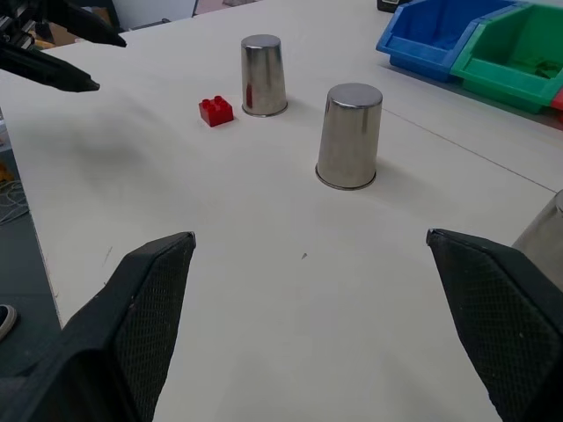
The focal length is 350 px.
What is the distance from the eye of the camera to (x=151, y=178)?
34.3cm

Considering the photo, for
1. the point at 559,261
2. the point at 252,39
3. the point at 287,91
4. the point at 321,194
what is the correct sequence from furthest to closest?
the point at 287,91
the point at 252,39
the point at 321,194
the point at 559,261

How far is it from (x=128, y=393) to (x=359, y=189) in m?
0.291

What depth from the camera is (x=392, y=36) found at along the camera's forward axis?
512 millimetres

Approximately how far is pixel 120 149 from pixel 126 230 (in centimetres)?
13.0

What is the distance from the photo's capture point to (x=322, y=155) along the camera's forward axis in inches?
12.85

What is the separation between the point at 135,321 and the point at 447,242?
0.079 metres

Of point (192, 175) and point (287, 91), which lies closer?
point (192, 175)

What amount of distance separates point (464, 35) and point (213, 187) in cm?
39.4

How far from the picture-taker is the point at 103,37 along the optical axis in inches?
14.09

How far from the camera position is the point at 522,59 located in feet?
1.734

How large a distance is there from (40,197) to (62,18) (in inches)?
6.94

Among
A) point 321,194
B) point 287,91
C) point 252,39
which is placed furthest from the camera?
point 287,91

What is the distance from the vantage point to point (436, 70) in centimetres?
48.7

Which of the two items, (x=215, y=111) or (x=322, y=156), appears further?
(x=215, y=111)

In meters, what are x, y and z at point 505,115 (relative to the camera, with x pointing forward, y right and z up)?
(0.430, 0.288, 0.119)

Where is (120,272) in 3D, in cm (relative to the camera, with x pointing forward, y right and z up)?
(7.2, -3.2, -1.3)

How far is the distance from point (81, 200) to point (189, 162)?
0.108m

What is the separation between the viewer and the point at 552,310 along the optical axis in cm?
6.1

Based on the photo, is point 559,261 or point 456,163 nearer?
point 559,261

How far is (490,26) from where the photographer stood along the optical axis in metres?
0.448

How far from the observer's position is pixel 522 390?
6.4cm

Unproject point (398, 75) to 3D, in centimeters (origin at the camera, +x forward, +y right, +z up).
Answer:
(51.9, 18.5, 20.4)
